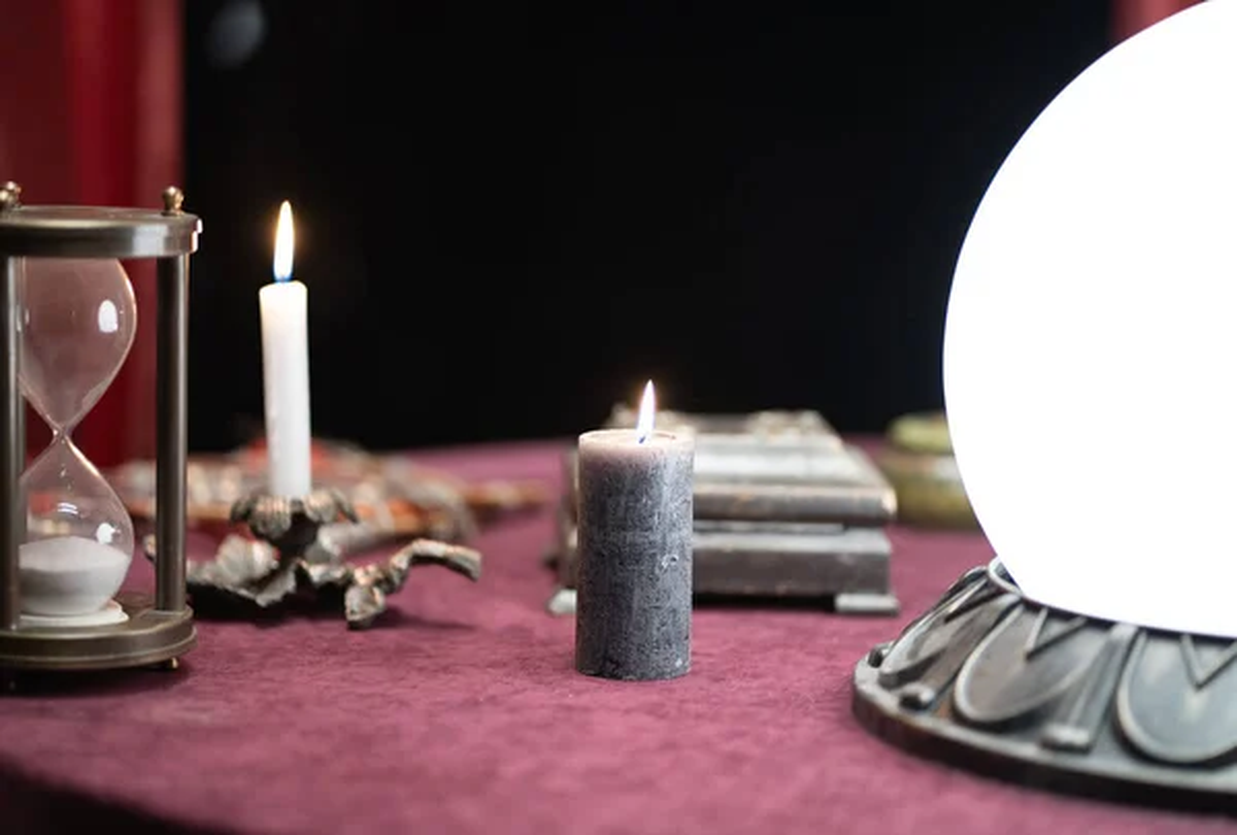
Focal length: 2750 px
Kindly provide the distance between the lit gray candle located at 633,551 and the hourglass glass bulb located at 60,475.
around 0.219 m
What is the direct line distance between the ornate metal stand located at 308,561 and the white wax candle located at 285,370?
around 0.090 m
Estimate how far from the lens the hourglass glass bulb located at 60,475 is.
around 1.041 m
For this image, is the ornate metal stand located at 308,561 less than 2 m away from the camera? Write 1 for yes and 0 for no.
1
